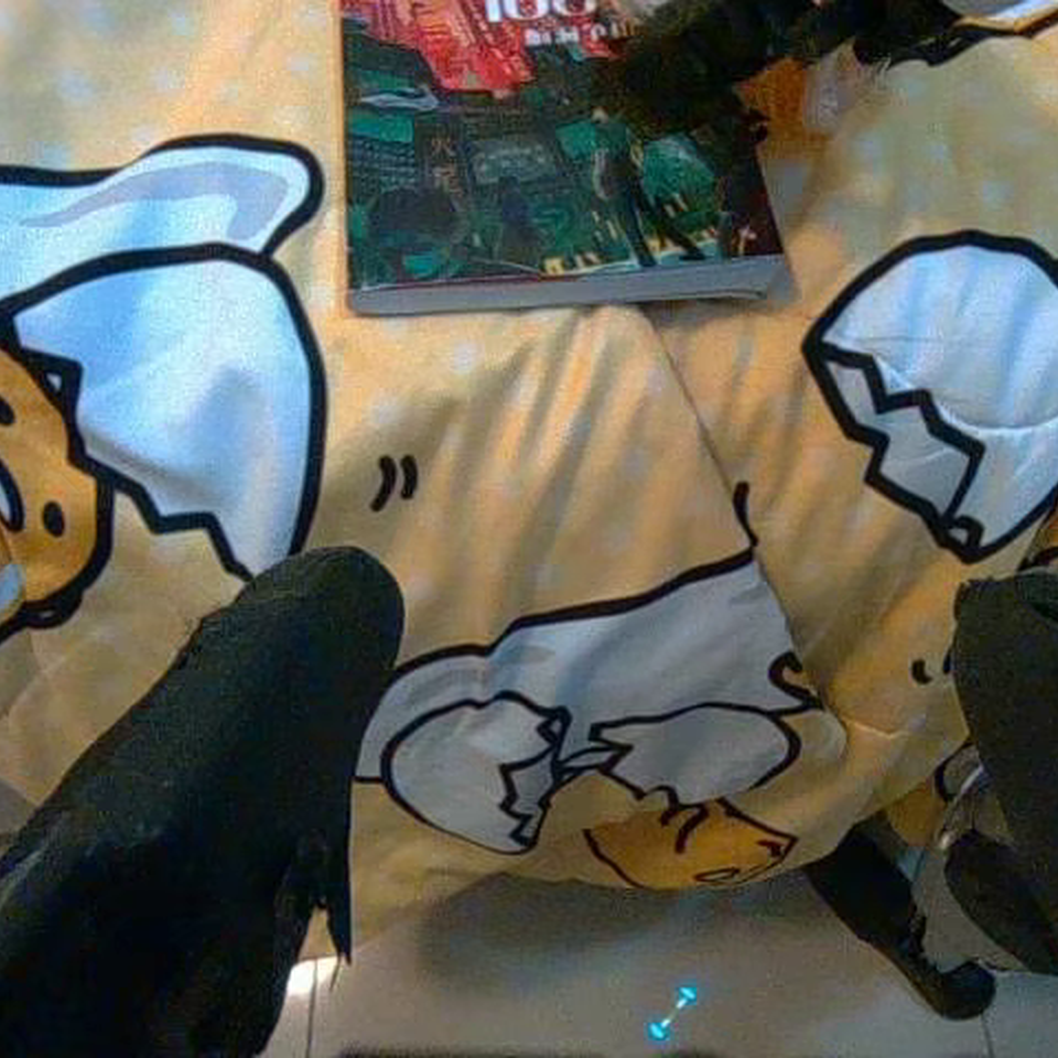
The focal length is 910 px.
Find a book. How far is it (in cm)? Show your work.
Position in the image: (499, 192)
Edges: (347, 158), (711, 150)
Span in the image = √((711 − 347)² + (158 − 150)²) = 364 px
Actual span ≈ 12.3 cm
Distance from the camera = focal length × actual span ÷ span in the image = 910 × 12.3 ÷ 364 = 30.8 cm
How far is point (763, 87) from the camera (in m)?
0.307
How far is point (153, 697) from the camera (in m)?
0.070
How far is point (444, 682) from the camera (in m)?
0.359
